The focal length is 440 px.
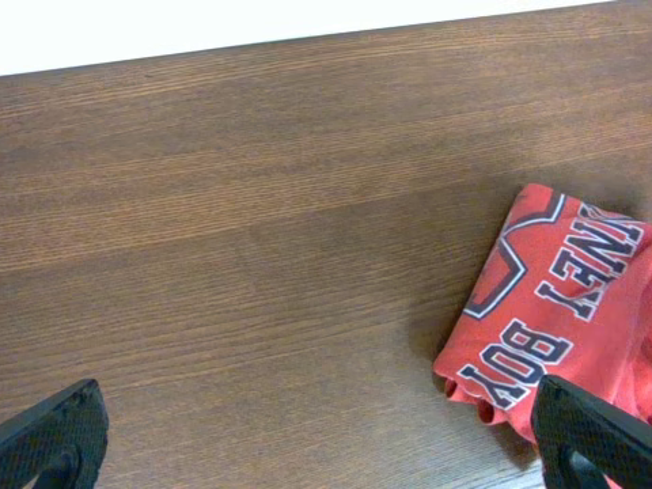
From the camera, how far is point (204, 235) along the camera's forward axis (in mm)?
345

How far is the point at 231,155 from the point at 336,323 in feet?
0.522

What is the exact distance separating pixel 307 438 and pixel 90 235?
0.741ft

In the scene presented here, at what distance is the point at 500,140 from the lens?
0.397 metres

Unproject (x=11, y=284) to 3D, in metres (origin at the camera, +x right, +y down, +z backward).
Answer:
(-0.229, 0.029, -0.318)

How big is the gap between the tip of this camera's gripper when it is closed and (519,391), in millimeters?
255

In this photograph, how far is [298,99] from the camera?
371mm

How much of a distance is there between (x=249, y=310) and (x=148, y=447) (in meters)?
0.122

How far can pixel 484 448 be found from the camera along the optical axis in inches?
14.12

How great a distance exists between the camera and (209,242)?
0.345m

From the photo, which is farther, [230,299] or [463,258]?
[463,258]

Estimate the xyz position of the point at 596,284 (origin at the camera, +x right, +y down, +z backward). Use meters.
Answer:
(0.198, 0.029, -0.320)

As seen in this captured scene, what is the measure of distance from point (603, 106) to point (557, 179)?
9.3 cm

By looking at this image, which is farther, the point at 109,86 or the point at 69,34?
the point at 109,86

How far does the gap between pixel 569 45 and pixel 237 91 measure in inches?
12.63

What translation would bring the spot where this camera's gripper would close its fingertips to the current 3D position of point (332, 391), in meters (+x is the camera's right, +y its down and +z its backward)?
(0.006, 0.082, -0.250)

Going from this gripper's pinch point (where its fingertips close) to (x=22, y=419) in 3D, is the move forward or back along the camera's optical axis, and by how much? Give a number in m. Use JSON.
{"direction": "back", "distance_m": 0.022}

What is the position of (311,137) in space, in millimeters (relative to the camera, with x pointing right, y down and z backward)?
(-12, -89, -368)

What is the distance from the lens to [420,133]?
385 millimetres

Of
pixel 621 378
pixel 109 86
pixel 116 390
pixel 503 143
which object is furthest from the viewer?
pixel 503 143

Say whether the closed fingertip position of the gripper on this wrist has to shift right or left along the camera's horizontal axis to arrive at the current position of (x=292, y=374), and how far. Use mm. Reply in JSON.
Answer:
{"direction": "left", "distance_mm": 25}

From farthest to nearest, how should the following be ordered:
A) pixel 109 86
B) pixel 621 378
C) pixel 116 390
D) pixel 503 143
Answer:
pixel 503 143, pixel 109 86, pixel 116 390, pixel 621 378

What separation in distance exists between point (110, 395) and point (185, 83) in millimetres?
248

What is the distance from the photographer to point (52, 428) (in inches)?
3.01

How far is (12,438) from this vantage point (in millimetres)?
68

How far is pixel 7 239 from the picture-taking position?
321 millimetres
